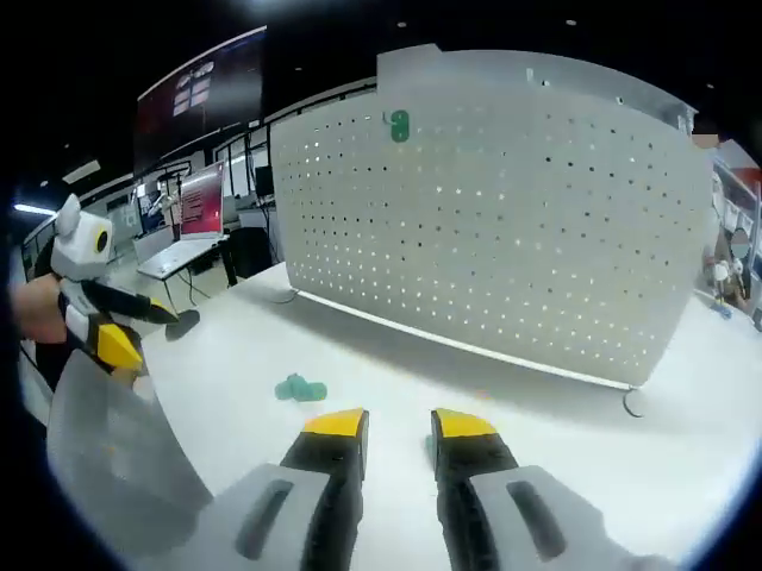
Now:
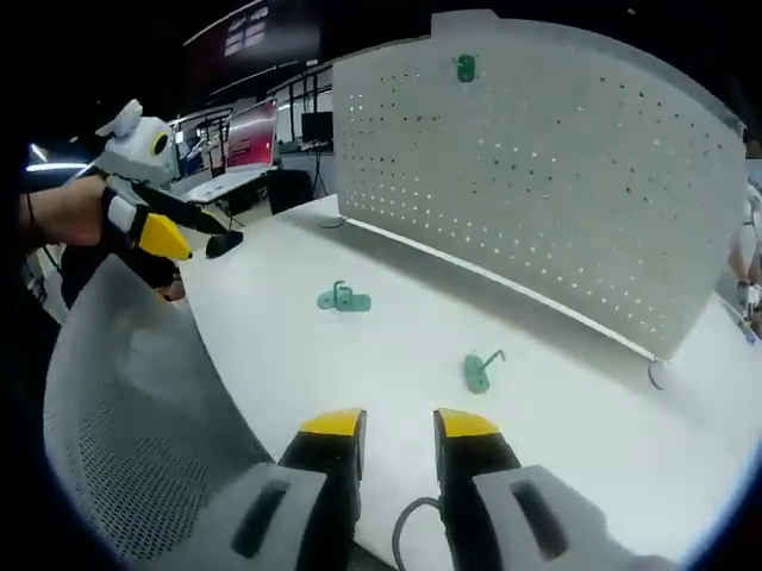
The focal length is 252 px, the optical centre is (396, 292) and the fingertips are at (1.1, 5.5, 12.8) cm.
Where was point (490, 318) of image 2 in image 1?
[449, 388]
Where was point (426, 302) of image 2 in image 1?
[381, 382]
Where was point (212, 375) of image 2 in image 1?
[184, 461]
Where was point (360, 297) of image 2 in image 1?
[315, 386]
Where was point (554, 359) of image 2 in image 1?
[521, 422]
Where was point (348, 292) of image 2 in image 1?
[303, 381]
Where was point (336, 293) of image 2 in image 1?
[292, 383]
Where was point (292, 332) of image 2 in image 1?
[255, 427]
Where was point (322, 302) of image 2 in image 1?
[279, 393]
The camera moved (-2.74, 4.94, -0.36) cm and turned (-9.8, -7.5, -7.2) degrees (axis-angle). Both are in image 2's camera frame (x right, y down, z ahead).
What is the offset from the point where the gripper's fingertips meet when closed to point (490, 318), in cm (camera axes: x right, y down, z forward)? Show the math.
Match in image 1: (449, 388)
Lens distortion: too large to triangulate
Depth ≈ 31.3 cm
Right of the camera ≈ 12.3 cm
Down from the camera ≈ 3.4 cm
From the fingertips = (right, down, depth) - fingertips = (12.3, 3.4, 31.3) - (1.1, 5.5, 12.8) = (11.2, -2.1, 18.5) cm
Between the fingers? no
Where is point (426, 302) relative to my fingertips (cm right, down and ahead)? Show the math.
Match in image 1: (381, 382)
Lens distortion: too large to triangulate
Depth ≈ 33.7 cm
Right of the camera = (x - centre x) · depth / focal length = (426 - 396) · 33.7 / 252 = 4.0 cm
Down from the camera = (y - centre y) · depth / focal length = (302 - 292) · 33.7 / 252 = 1.3 cm
From the fingertips = (right, down, depth) - fingertips = (4.0, 1.3, 33.7) - (1.1, 5.5, 12.8) = (2.9, -4.2, 20.9) cm
Between the fingers? no
